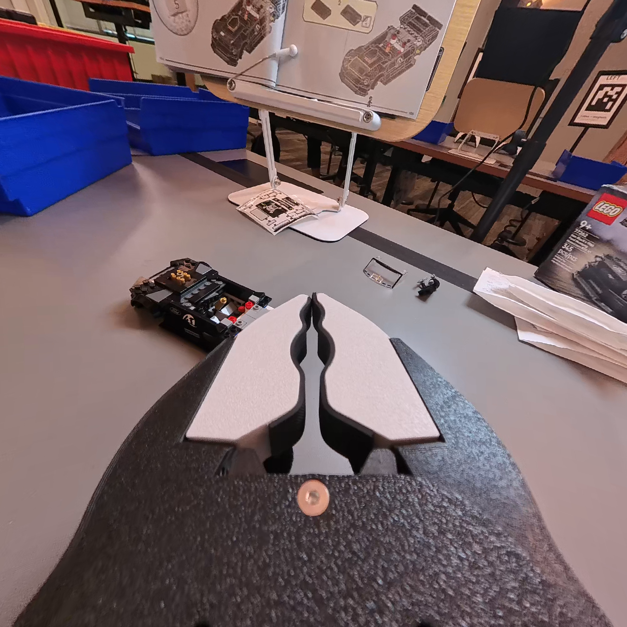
<question>Please tell me whether point (25,514) or point (112,239) is farther from the camera.
[1] point (25,514)
[2] point (112,239)</question>
<answer>2</answer>
<question>Depth reading at point (289,74)?
[1] 34 cm
[2] 19 cm
[3] 11 cm
[4] 59 cm</question>
<answer>1</answer>
<question>What is the range offset of point (409,242) behind point (432,527)?
[1] 25 cm
[2] 41 cm</question>
<answer>2</answer>
<question>I'm wondering how far point (409,242) is from point (432,527).
[1] 84 cm
[2] 46 cm
[3] 25 cm</question>
<answer>2</answer>
<question>From where this photo was taken, how far away is point (590,302)?
[1] 17 cm
[2] 78 cm
[3] 166 cm
[4] 36 cm</question>
<answer>4</answer>
<question>From the camera, how far is point (367,92)?
[1] 67 cm
[2] 32 cm</question>
<answer>2</answer>
<question>dist point (367,92) to point (112,239)?
[1] 63 cm
[2] 36 cm</question>
<answer>2</answer>
